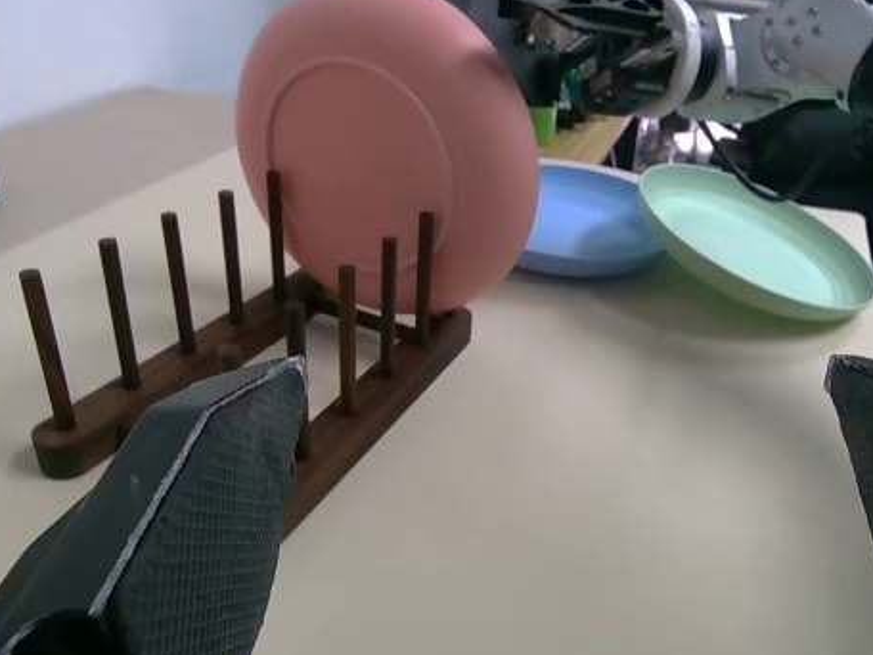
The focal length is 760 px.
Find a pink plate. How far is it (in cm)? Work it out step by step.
Position in the image: (385, 108)
Endpoints: (292, 1), (485, 289)
Span in the image = √((485 - 292)² + (289 - 1)²) = 347 px
True span ≈ 18.0 cm
Depth = focal length × true span / span in the image = 760 × 18.0 / 347 = 39.4 cm
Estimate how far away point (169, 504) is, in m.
0.064
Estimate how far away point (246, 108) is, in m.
0.423
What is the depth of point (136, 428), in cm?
7.4
